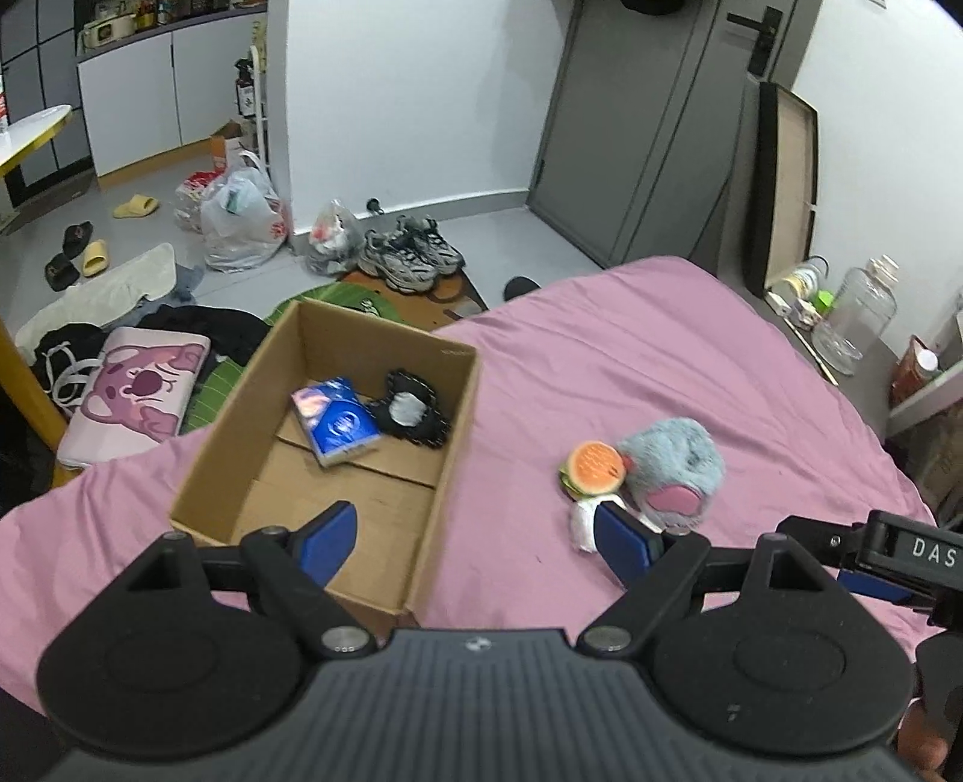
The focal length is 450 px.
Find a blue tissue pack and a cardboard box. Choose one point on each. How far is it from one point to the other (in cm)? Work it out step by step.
Blue tissue pack: pixel (339, 427), depth ~ 31.7 cm
Cardboard box: pixel (256, 473), depth ~ 30.2 cm
Difference in the image plane ~ 7.2 cm
Depth difference = 31.7 - 30.2 = 1.5 cm
Distance = sqrt(difference in the image plane**2 + depth difference**2) = sqrt(7.2**2 + 1.5**2) = 7.4 cm
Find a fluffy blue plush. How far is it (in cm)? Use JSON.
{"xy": [677, 452], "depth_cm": 32.0}
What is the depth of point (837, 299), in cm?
54.7
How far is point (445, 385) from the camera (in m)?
0.33
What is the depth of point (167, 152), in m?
1.43
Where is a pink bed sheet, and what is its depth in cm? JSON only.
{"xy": [600, 357], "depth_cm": 43.2}
